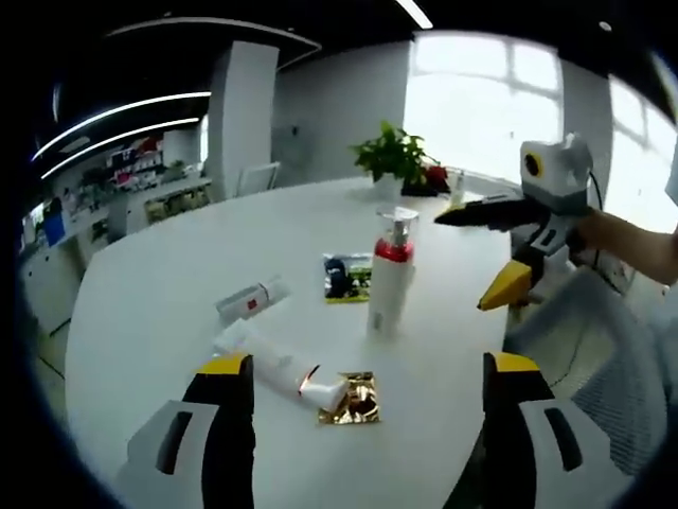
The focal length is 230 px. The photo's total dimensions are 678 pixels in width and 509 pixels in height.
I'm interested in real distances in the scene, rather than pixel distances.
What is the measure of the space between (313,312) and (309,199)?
0.715m

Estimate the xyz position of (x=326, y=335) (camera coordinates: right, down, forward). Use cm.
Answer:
(-4.6, 9.8, 28.5)

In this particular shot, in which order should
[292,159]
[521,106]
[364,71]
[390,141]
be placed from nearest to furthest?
[390,141], [521,106], [364,71], [292,159]

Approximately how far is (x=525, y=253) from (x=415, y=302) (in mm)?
229

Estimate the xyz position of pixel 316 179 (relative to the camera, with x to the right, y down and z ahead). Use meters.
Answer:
(-0.615, -1.113, 2.890)

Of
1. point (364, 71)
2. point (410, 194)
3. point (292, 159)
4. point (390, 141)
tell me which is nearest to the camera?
point (390, 141)

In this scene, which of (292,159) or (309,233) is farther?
(292,159)

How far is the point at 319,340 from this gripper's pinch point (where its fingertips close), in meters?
0.169

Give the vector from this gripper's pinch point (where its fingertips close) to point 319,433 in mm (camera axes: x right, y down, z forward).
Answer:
(-37, 113, 42)

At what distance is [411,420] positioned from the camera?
182 mm

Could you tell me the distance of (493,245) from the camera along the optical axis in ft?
2.026

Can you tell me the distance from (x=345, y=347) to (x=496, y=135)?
236.4 centimetres

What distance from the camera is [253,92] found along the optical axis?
1.854 m

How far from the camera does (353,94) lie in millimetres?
2162

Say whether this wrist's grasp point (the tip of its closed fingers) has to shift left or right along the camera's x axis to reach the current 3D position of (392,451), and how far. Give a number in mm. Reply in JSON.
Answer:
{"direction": "right", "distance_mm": 31}

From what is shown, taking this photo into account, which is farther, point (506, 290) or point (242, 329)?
point (242, 329)

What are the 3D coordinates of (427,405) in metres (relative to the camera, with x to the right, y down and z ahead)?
(0.071, 0.154, 0.198)

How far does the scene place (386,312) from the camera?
260 millimetres

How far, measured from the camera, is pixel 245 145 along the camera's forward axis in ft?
7.033

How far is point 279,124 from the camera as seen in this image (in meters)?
2.796

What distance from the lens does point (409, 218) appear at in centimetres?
22.0

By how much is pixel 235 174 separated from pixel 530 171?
2.796m

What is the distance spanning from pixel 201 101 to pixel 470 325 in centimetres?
591.6

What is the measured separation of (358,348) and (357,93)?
280.7cm

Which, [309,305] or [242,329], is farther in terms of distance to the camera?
[309,305]

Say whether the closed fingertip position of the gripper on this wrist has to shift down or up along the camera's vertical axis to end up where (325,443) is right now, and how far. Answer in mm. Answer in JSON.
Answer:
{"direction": "down", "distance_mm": 119}

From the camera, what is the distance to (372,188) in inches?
50.96
